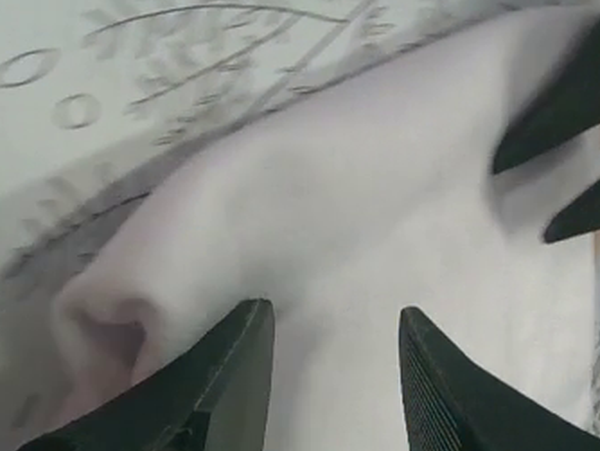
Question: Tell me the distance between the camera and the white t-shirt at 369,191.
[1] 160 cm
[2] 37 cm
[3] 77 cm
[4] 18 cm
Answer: 4

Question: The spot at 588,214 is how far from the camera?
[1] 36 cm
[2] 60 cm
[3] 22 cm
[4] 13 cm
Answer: 3

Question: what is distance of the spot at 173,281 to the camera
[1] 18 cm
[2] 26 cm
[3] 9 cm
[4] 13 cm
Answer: 4

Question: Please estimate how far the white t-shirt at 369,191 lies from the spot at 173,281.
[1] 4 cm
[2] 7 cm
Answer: 2

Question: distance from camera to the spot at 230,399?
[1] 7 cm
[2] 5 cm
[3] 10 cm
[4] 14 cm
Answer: 3

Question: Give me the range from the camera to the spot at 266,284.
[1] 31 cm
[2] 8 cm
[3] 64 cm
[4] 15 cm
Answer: 4

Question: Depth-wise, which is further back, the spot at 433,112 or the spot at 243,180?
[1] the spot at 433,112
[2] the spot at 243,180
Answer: 1

